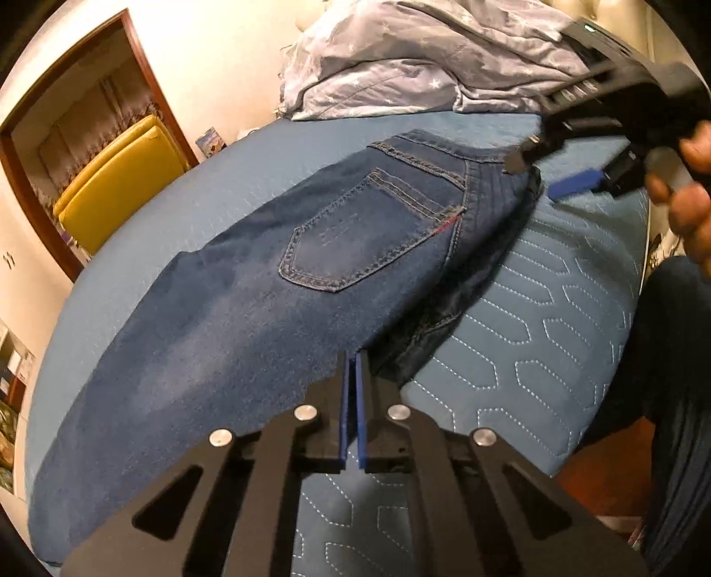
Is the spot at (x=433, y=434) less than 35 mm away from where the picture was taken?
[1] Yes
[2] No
2
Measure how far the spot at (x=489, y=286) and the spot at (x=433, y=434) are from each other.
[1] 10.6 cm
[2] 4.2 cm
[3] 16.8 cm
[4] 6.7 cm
3
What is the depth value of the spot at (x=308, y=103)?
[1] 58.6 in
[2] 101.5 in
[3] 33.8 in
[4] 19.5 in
3
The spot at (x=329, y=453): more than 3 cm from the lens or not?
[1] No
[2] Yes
2
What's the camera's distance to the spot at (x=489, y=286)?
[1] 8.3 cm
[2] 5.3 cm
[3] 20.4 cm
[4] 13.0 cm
3
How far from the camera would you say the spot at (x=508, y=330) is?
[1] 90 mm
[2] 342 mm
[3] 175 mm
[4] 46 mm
3
